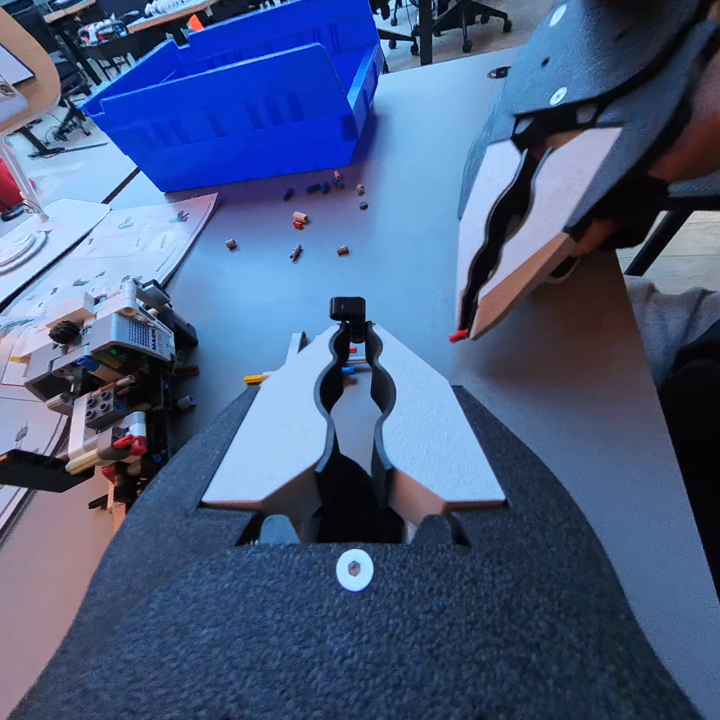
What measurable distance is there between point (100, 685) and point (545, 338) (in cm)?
21.0

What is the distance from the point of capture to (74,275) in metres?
0.334

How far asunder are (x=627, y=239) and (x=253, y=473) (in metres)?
0.246

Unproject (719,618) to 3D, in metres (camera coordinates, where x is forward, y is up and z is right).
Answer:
(0.110, -0.094, 0.130)

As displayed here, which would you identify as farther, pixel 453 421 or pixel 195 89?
pixel 195 89

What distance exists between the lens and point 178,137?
0.332 metres

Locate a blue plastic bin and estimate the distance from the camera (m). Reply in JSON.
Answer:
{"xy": [242, 113], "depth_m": 0.301}

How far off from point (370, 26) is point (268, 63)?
214 mm

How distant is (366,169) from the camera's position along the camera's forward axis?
0.328 metres

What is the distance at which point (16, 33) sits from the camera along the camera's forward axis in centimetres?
30.9

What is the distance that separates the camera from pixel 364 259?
253 mm

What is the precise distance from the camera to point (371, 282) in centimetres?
23.6

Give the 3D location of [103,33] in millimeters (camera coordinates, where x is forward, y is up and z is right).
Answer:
(1940, 2094, -1649)

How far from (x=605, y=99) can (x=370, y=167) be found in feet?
0.801

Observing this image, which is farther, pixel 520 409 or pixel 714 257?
pixel 714 257

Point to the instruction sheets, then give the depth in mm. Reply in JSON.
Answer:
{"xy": [128, 242], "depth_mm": 351}

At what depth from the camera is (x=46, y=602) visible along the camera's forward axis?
0.163 metres

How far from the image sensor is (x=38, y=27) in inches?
117.76

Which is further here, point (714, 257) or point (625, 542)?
point (714, 257)
